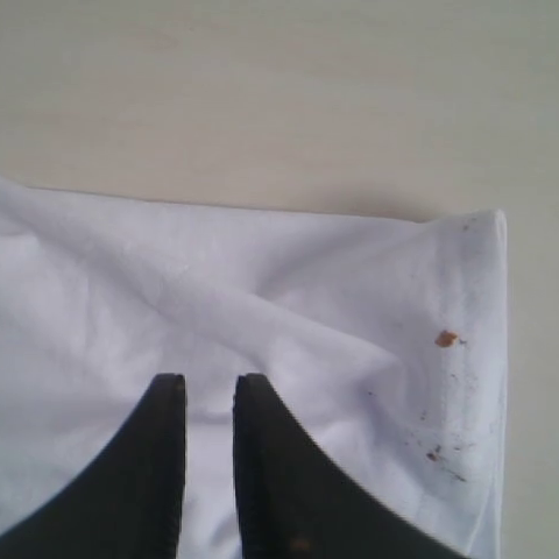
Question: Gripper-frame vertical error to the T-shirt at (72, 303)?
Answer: Down: 4.4 cm.

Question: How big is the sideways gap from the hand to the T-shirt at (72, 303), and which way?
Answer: Left: 6.3 cm.

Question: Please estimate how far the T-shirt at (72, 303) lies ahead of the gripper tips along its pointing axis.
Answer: 14.8 cm.

